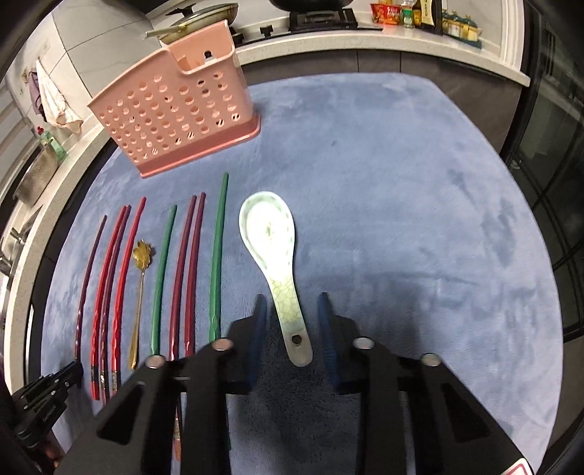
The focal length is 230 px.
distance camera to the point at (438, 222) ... 5.8 inches
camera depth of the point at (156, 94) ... 6.3 inches
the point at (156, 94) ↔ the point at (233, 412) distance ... 11.3 inches
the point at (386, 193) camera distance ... 6.6 inches
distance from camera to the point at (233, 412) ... 4.4 inches
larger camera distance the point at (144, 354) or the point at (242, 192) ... the point at (242, 192)
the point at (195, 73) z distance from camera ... 6.1 inches
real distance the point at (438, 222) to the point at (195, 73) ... 10.0 inches
